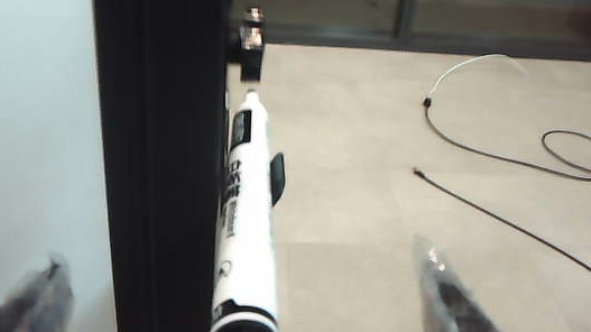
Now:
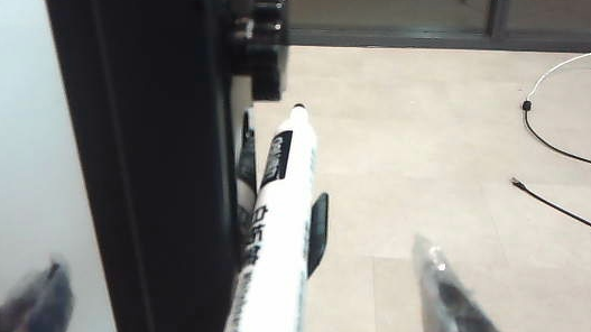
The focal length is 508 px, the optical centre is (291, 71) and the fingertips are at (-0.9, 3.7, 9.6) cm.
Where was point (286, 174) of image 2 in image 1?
[251, 139]
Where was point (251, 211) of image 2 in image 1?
[227, 164]
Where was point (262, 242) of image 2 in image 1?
[240, 183]
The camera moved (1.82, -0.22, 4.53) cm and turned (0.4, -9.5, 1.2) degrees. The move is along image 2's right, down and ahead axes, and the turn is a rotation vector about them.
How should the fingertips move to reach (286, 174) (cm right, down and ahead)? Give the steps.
Match in image 1: (251, 139)
Lens distortion: small
Corrected for the turn = (251, 139) rotated by (-0.4, 9.5, -1.2) degrees = (337, 143)
Disparity in x = 337 − 286 = 51 px
Pixels from centre = 337 − 291 = 46 px
Depth = (focal length × move right − pixels from centre × move ahead) ÷ disparity = (508 × 1.82 − 46 × 4.53) ÷ 51 = (924.56 − 208.38) ÷ 51 = 716.18 ÷ 51 = 14.0 cm
Right of the camera = (x − centre x) × depth ÷ focal length = (286 − 291) × 14.0 ÷ 508 = -0.1 cm
Down from the camera = (y − centre y) × depth ÷ focal length = (174 − 71) × 14.0 ÷ 508 = 2.8 cm
Offset = (right, down, depth) − fingertips = (-0.1, 2.8, 14.0) − (-0.9, 3.7, 9.6) = (0.8, -0.9, 4.4) cm
Would closing now pinch that exact spot? no
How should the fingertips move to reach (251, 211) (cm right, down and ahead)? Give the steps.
Match in image 1: (227, 164)
Lens distortion: small
Corrected for the turn = (227, 164) rotated by (-0.4, 9.5, -1.2) degrees = (314, 167)
Disparity in x = 314 − 251 = 63 px
Pixels from centre = 314 − 291 = 23 px
Depth = (focal length × move right − pixels from centre × move ahead) ÷ disparity = (508 × 1.82 − 23 × 4.53) ÷ 63 = (924.56 − 104.19) ÷ 63 = 820.37 ÷ 63 = 13.0 cm
Right of the camera = (x − centre x) × depth ÷ focal length = (251 − 291) × 13.0 ÷ 508 = -1.0 cm
Down from the camera = (y − centre y) × depth ÷ focal length = (211 − 71) × 13.0 ÷ 508 = 3.6 cm
Offset = (right, down, depth) − fingertips = (-1.0, 3.6, 13.0) − (-0.9, 3.7, 9.6) = (-0.1, -0.1, 3.4) cm
Would closing now pinch that exact spot? no
